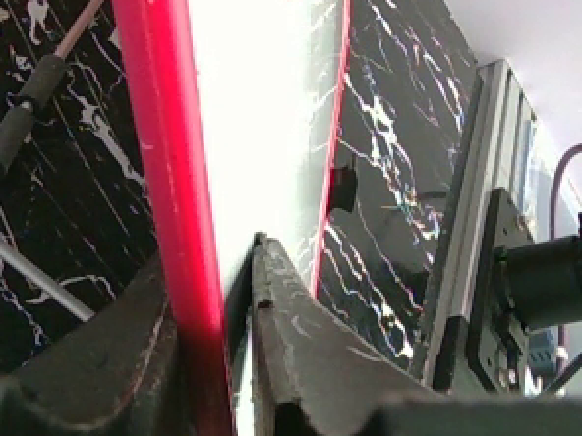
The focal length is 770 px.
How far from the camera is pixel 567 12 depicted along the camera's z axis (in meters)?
0.758

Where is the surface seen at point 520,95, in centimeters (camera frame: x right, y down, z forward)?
(23.6, -12.9, 80.9)

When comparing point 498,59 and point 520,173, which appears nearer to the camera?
point 520,173

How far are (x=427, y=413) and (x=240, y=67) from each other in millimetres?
87

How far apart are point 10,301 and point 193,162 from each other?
19.5 centimetres

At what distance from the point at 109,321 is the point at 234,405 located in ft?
0.083

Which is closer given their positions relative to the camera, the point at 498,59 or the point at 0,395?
the point at 0,395

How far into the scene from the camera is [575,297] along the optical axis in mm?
558

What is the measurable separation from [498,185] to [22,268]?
48.1 cm

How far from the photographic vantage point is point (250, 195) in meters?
0.136

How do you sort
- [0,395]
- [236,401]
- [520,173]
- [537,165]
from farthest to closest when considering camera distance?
[537,165] > [520,173] > [236,401] > [0,395]

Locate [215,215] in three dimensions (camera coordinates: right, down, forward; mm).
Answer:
(-9, 0, 93)

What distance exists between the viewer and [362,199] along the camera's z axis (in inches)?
18.87

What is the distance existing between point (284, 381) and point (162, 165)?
2.7 cm

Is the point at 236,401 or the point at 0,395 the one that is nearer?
the point at 0,395

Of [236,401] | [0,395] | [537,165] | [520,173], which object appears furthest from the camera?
[537,165]

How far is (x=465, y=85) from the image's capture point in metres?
0.707

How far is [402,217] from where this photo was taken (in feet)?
1.697

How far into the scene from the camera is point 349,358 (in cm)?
9.2

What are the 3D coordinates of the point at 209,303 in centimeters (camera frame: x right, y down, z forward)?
(-1.0, 1.1, 9.7)

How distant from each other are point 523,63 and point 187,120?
0.784 m

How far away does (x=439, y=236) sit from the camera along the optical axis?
0.566 m

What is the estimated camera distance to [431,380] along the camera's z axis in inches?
18.81
